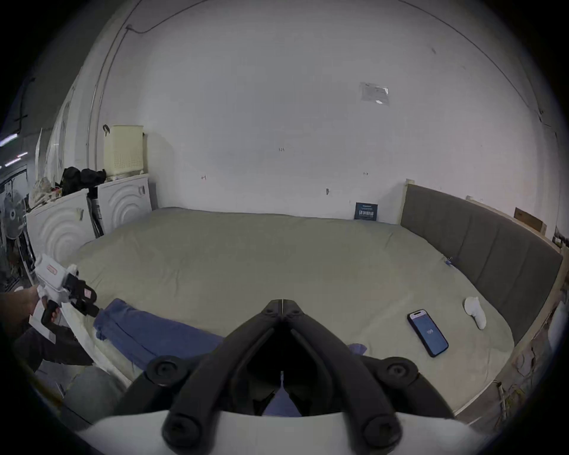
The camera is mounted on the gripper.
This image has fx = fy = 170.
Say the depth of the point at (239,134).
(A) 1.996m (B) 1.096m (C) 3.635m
B
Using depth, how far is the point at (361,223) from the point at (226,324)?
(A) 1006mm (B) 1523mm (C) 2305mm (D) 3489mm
A
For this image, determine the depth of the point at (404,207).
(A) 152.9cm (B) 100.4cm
B
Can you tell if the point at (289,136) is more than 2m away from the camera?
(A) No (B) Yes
A
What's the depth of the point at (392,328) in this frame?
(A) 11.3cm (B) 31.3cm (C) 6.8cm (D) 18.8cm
B
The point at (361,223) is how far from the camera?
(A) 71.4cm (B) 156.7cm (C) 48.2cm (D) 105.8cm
D
